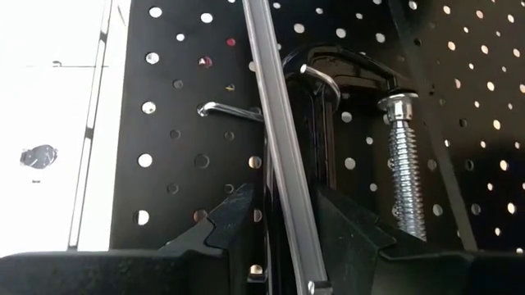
Operator: Please state where the long silver bar is relative to the camera as three numbers (x, y, z) in centimetres, using axes x right, y down, z forward.
Robot: [0.4, -0.4, 10.3]
Operator: Assuming camera axes x right, y down, z forward, what's the position vector of the black C-clamp with respect to the gripper fingertips, in centimetres?
Robot: [3.3, -6.1, 2.4]
Operator: How would the fingertips need to move, in centimetres along the camera axes x right, y down, z forward, to reach the hook? Give x, y, z.
Robot: [-2.6, -3.8, 1.9]
